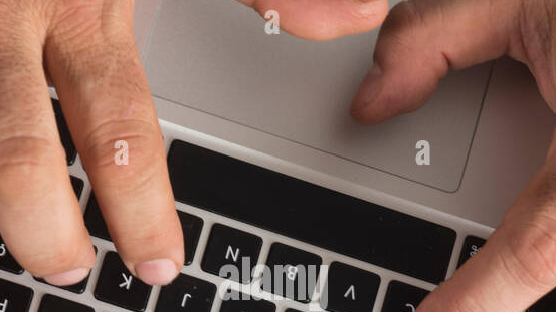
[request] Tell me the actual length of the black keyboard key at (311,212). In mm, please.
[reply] 89 mm
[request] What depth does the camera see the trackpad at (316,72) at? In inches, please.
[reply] 15.2 in
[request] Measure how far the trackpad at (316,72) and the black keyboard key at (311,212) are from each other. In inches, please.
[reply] 1.8 in
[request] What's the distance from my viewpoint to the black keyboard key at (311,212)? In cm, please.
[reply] 37.8 cm
